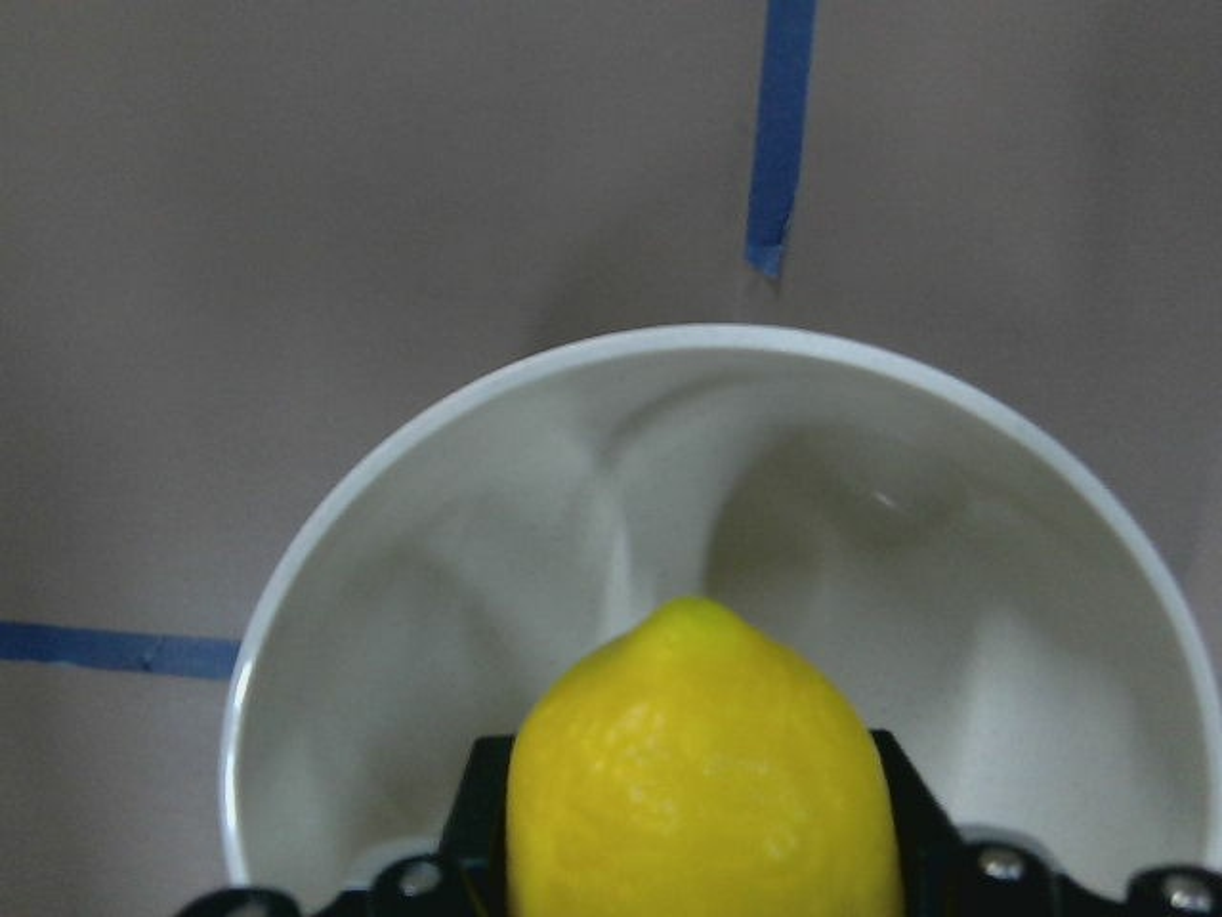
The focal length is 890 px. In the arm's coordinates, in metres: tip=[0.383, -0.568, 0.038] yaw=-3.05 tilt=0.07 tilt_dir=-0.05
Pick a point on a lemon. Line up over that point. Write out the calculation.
Lemon: at (701, 763)
Spot straight below the gripper: (680, 687)
Error right in the picture ≈ 0.004 m
Error up in the picture ≈ 0.021 m (as if seen from straight overhead; perspective puts the point's pixel below the landing spot)
Picture right, in the arm's axes = (cos(yaw), sin(yaw)) = (cos(-3.05), sin(-3.05)) = (-0.996, -0.091)
Picture up, in the arm's axes = (-sin(yaw), cos(yaw)) = (0.091, -0.996)
Move = error right × picture right + error up × picture up = 0.004 × (-0.996, -0.091) + 0.021 × (0.091, -0.996) = (-0.002, -0.021) m
Goal = tip + move = (0.383, -0.568) + (-0.002, -0.021) = (0.381, -0.589) m
Length of the move = √((-0.002)² + (-0.021)²) = 0.021 m
Lined up to begin with (within 0.02 m)? 0.021 ≥ 0.02, so no
